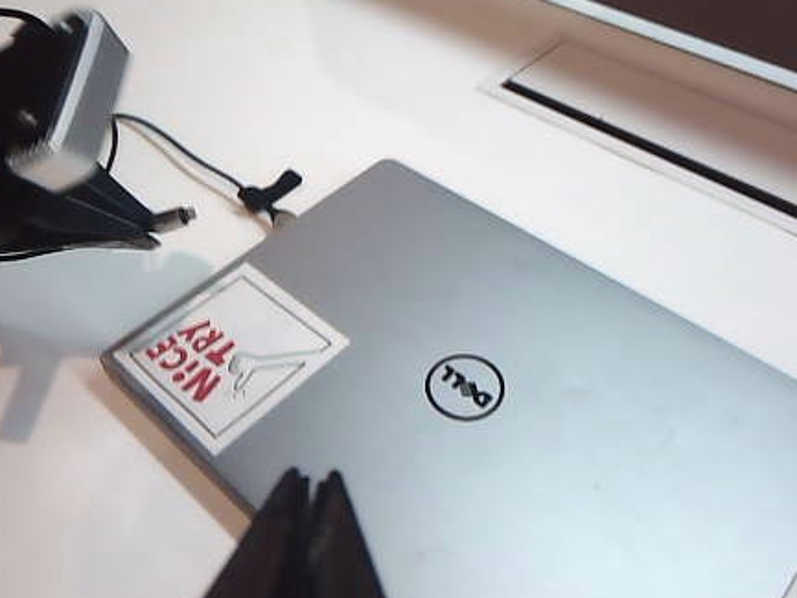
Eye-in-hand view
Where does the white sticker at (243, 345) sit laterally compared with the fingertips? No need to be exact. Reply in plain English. Compared with the fingertips, the white sticker at (243, 345) sits off to the side by 0.08 m left.
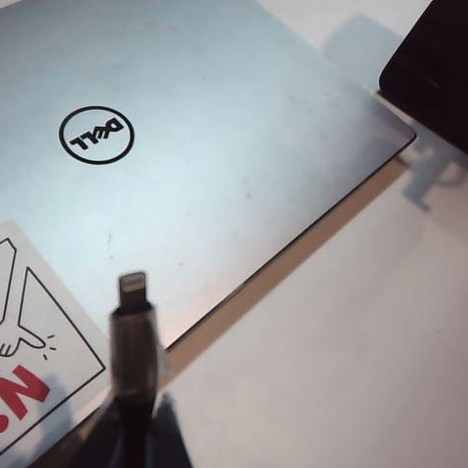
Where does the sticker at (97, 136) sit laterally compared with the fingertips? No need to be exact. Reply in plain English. Compared with the fingertips, the sticker at (97, 136) sits off to the side by 0.04 m left.
